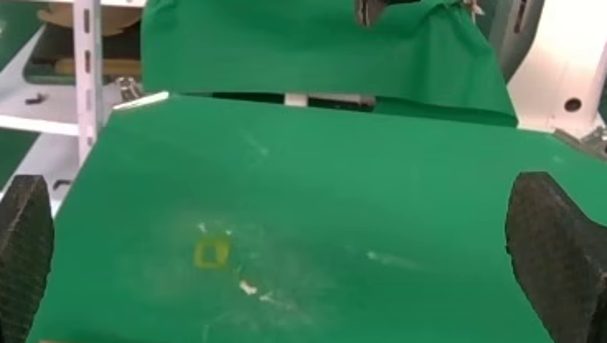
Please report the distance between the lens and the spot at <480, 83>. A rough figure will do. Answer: 139 cm.
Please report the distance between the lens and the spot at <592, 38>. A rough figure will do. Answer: 193 cm.
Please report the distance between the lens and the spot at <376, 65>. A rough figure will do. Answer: 145 cm.
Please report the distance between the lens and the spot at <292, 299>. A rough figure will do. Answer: 65 cm.
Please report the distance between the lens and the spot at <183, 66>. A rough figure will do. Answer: 145 cm.
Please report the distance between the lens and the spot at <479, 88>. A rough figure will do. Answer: 140 cm.
